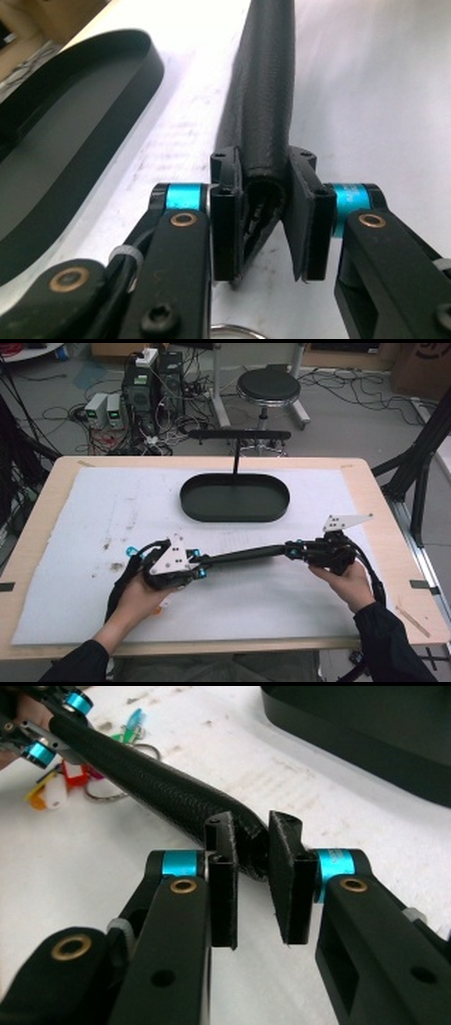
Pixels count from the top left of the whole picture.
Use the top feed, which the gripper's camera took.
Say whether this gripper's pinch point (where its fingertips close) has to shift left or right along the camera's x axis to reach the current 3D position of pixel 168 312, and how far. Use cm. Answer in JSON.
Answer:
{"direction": "left", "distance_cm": 2.3}

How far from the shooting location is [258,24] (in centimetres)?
16.1

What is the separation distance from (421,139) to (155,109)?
0.21m

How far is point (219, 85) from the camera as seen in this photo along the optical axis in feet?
0.91

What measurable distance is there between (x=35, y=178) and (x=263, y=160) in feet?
0.82

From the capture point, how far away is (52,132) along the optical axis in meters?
0.31

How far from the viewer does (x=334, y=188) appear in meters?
0.09

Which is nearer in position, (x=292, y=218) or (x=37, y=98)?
(x=292, y=218)

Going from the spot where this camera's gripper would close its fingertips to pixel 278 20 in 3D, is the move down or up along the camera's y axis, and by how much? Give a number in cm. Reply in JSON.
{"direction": "up", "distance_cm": 8.5}

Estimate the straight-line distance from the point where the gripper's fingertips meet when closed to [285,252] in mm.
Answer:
66

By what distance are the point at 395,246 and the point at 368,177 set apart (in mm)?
122

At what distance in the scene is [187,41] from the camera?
353mm

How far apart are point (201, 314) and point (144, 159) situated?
20.7 cm

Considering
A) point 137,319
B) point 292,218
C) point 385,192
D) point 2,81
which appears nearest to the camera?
point 137,319

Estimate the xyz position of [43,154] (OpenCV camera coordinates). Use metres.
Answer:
(-0.174, -0.014, 0.293)

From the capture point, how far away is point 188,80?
0.30m

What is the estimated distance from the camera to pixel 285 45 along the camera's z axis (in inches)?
5.81

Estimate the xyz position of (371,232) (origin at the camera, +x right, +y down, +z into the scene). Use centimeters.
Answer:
(3.3, 1.4, 6.9)

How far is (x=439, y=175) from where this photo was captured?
0.16 m

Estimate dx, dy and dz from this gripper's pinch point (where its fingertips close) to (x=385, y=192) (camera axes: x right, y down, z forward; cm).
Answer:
(7.5, 0.7, 5.4)

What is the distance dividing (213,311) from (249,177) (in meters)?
0.09

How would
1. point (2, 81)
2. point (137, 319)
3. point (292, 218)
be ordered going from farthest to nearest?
1. point (2, 81)
2. point (292, 218)
3. point (137, 319)

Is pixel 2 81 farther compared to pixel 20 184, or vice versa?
pixel 2 81

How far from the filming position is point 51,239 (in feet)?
0.71

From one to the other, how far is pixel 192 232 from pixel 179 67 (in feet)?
0.93

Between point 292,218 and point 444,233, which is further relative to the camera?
point 444,233

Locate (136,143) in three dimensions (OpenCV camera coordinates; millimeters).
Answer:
(-76, -22, 261)
